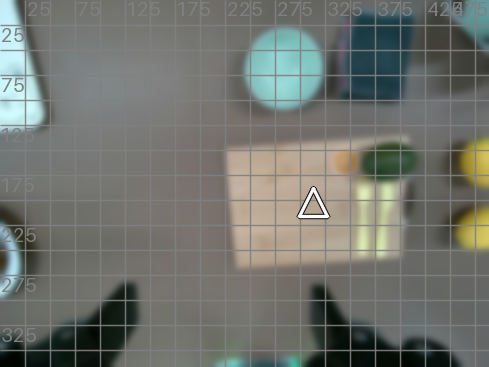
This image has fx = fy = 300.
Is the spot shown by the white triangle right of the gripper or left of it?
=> Right
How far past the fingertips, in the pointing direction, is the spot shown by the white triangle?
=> 39.1 centimeters
